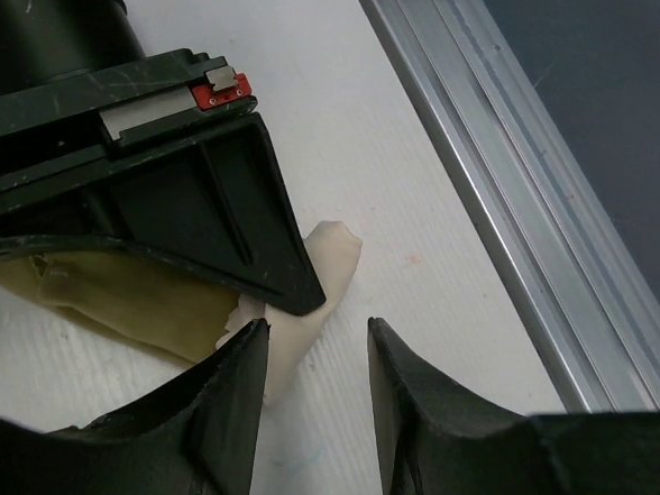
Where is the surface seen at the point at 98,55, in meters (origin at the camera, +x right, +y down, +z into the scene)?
(-0.076, -0.063, 0.145)

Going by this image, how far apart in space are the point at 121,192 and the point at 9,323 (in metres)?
0.099

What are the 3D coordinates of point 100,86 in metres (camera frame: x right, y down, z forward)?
(-0.065, -0.045, 0.125)

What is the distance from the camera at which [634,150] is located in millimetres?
316

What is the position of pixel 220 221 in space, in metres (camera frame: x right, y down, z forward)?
(-0.038, -0.009, 0.153)

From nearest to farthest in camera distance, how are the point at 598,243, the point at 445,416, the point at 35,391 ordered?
the point at 445,416 < the point at 35,391 < the point at 598,243

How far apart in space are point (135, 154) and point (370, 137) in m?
0.161

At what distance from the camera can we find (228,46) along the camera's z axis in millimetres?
263

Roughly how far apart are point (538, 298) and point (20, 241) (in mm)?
248

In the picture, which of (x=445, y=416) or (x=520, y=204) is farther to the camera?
(x=520, y=204)

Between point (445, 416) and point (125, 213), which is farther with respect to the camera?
point (125, 213)

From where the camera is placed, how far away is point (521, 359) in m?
0.239

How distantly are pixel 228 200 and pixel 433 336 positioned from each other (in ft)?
0.445

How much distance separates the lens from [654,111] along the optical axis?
0.338m

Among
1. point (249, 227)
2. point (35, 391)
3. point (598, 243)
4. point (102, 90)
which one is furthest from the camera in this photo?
point (598, 243)

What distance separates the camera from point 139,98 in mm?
131

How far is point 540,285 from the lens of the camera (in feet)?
0.844

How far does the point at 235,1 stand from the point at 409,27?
4.64 inches

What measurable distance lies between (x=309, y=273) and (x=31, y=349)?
123mm

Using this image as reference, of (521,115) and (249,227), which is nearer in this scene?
(249,227)

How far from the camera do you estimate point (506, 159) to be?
28.4 centimetres

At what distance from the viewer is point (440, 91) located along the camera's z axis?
0.291m

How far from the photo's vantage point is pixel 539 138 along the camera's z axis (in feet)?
0.962
